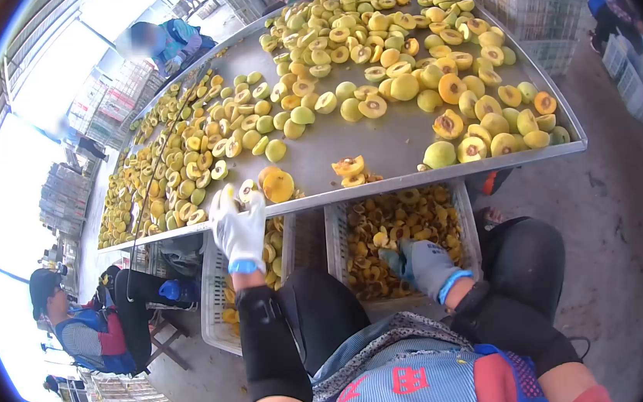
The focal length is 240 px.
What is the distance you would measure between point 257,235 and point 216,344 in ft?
1.84

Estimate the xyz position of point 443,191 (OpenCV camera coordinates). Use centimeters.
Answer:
(35.7, -3.0, 63.4)

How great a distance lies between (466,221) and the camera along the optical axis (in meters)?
0.48

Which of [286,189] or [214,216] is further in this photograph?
[286,189]

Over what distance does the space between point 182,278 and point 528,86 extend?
1.52 meters

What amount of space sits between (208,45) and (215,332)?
1768 mm

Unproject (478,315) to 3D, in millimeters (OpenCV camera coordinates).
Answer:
(218, 159, 251)

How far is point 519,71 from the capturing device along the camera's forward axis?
384 millimetres

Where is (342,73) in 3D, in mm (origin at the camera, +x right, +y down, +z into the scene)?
(58, -381, 638)

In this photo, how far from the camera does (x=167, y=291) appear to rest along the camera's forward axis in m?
0.83

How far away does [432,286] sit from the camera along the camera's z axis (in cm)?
31.7

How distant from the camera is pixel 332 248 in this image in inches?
22.84

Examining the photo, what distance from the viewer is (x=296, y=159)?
1.859ft

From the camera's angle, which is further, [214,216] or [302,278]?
[302,278]

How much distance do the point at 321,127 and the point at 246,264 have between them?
1.260ft

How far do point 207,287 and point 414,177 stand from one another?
0.74m

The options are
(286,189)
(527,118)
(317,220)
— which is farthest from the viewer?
(317,220)

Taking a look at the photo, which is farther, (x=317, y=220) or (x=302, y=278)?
(x=317, y=220)

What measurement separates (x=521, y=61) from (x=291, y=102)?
64.8cm

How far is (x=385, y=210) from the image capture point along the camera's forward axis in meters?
0.67

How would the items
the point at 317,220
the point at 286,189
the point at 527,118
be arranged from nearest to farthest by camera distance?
the point at 527,118 < the point at 286,189 < the point at 317,220

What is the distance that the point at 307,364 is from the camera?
0.39 metres

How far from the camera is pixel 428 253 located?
34.6 centimetres
